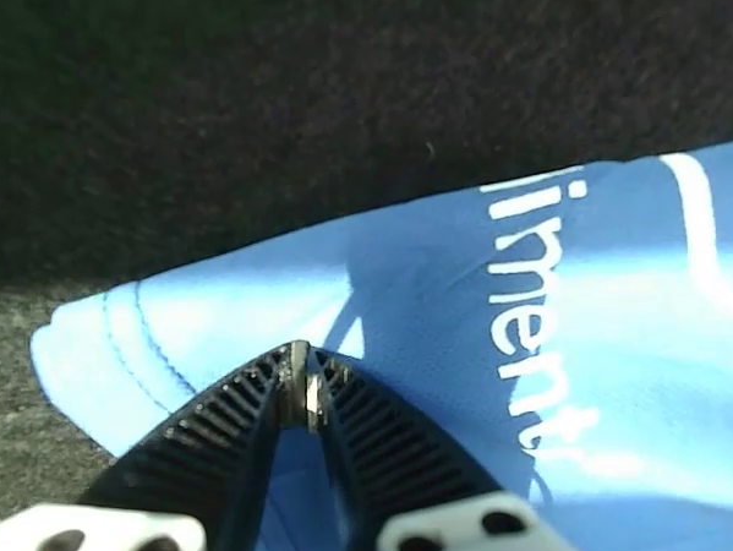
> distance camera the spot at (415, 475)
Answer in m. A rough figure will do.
The depth is 0.09 m.
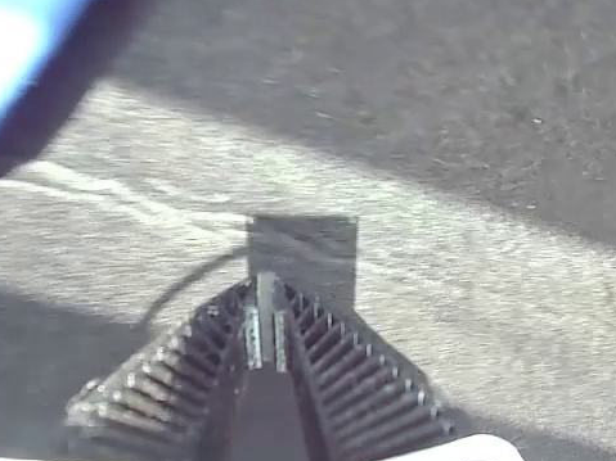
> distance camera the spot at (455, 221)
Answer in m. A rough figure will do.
The depth is 0.19 m.
